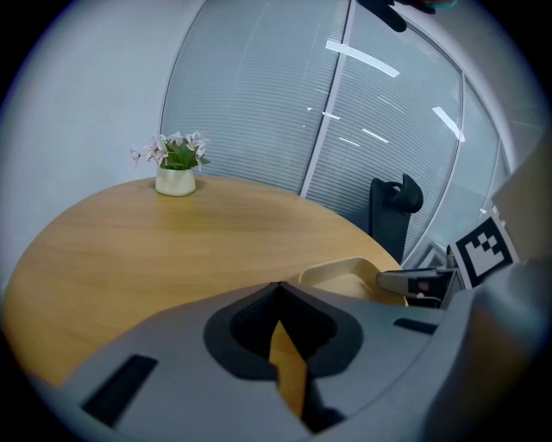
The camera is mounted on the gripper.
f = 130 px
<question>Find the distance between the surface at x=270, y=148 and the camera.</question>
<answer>63.3 cm.</answer>
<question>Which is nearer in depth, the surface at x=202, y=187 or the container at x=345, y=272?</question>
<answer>The container at x=345, y=272.</answer>
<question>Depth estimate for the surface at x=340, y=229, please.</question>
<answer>39.4 cm.</answer>
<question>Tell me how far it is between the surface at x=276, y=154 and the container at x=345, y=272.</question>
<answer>63.8 cm.</answer>
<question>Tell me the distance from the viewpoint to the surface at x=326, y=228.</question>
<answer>37.1 cm.</answer>
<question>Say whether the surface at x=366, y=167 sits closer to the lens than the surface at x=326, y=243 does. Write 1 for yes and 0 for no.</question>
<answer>0</answer>
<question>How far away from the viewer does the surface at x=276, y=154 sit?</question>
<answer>64.1 cm.</answer>
